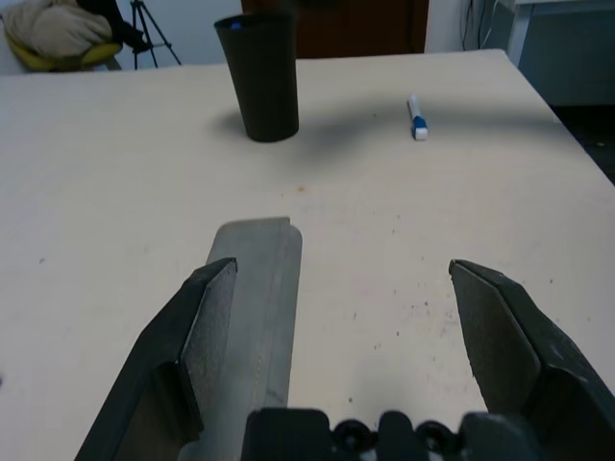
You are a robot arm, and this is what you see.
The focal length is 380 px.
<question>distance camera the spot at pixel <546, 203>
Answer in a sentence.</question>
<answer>Looking through the camera, the spot at pixel <546, 203> is about 27.3 centimeters away.</answer>
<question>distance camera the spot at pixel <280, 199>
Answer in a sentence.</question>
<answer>Looking through the camera, the spot at pixel <280, 199> is about 31.2 centimeters away.</answer>
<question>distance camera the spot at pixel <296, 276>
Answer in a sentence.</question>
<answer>Looking through the camera, the spot at pixel <296, 276> is about 23.4 centimeters away.</answer>
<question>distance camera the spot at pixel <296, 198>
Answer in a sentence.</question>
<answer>Looking through the camera, the spot at pixel <296, 198> is about 31.1 centimeters away.</answer>
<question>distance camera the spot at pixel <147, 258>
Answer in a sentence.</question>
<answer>Looking through the camera, the spot at pixel <147, 258> is about 27.0 centimeters away.</answer>
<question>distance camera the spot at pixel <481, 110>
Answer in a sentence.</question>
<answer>Looking through the camera, the spot at pixel <481, 110> is about 40.6 centimeters away.</answer>
